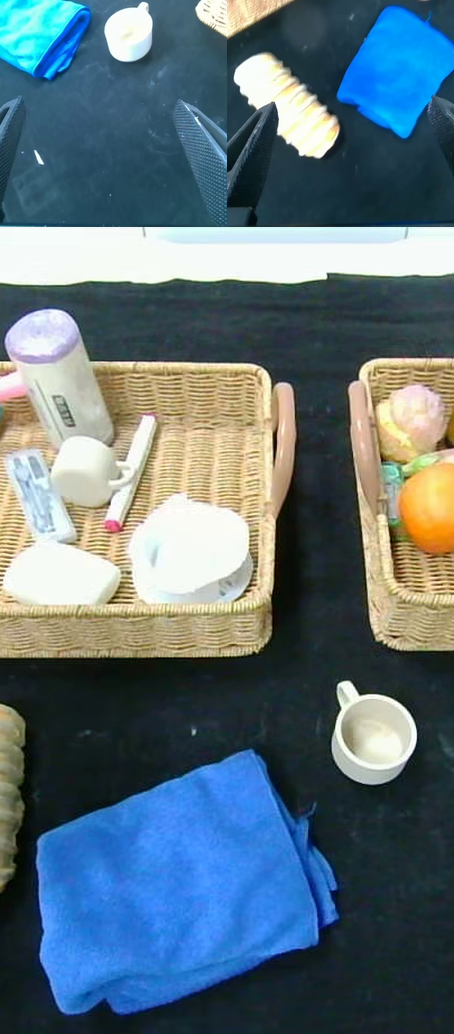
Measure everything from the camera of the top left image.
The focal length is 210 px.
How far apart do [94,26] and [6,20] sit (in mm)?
135

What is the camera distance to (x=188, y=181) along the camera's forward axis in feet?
0.691

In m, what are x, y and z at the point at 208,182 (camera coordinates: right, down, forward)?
(0.043, 0.032, 0.101)

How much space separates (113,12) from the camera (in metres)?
0.307

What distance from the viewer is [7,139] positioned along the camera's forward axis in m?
0.098

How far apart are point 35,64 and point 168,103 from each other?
0.572 feet

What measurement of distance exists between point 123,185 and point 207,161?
13.1 centimetres

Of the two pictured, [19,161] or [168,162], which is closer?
[168,162]

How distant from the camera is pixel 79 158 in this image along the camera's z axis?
0.234m

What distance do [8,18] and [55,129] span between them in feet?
0.628

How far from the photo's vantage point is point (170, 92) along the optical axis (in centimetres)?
24.8

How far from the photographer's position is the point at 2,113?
0.105 meters

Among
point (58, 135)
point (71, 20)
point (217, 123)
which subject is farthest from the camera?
point (71, 20)

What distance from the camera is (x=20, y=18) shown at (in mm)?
293

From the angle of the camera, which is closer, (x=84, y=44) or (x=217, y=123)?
(x=217, y=123)

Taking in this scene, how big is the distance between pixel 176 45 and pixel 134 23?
6.0 cm

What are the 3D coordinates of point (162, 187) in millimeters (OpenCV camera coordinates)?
(48, 74, 211)

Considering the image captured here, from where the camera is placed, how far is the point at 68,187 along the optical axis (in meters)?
0.223

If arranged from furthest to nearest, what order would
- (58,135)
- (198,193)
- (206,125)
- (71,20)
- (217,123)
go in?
(71,20)
(58,135)
(217,123)
(198,193)
(206,125)

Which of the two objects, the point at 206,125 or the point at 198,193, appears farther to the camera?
the point at 198,193

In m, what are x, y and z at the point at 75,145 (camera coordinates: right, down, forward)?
(-0.046, 0.038, 0.241)

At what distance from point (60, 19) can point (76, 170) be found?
0.204 meters

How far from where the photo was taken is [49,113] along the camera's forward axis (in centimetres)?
26.2
